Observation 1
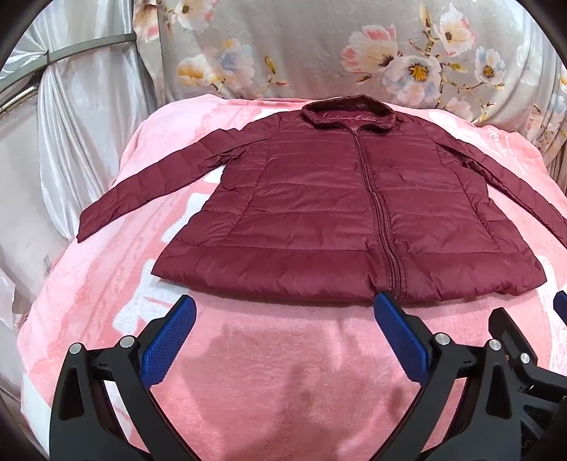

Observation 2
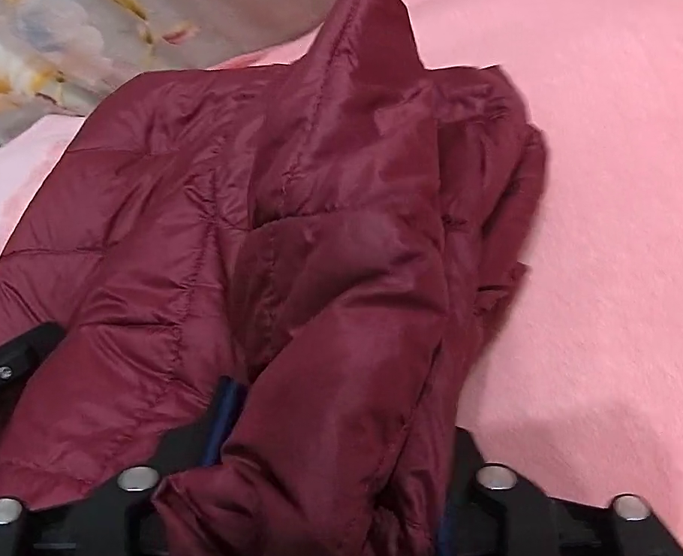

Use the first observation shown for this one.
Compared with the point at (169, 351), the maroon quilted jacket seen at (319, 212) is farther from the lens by 185 mm.
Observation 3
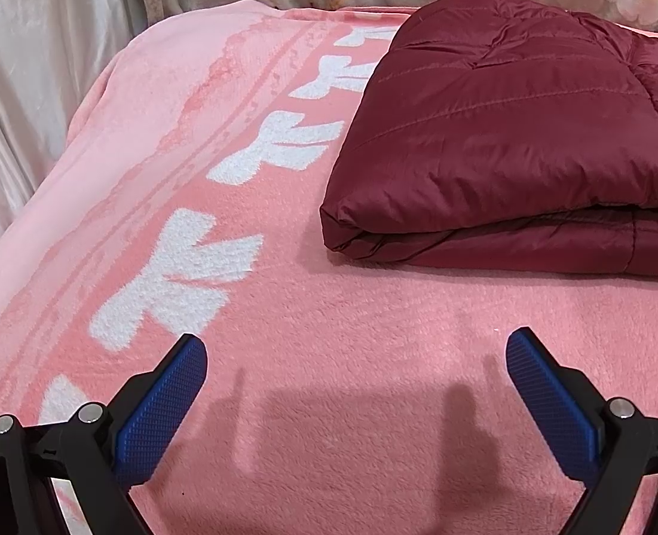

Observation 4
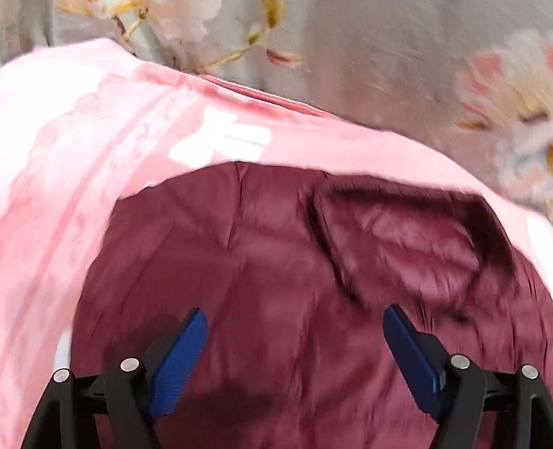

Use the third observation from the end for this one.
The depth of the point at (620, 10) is 258 mm.
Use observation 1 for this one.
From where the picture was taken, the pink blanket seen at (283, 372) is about 160 mm away.
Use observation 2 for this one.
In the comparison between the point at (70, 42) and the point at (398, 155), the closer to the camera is the point at (398, 155).
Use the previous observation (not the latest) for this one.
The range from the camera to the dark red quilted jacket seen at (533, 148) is 128 mm.
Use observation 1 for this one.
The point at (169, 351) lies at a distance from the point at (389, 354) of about 175 mm.
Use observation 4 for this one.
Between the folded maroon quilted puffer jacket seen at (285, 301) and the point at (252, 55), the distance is 279 mm.
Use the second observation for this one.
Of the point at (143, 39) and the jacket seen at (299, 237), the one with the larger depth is the point at (143, 39).
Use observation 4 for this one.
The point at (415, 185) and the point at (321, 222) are 94 mm apart.
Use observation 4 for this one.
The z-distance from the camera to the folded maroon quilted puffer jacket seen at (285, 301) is 179 mm.
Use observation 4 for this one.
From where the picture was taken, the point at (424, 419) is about 133 mm away.
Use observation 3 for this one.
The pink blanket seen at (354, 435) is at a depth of 129 mm.
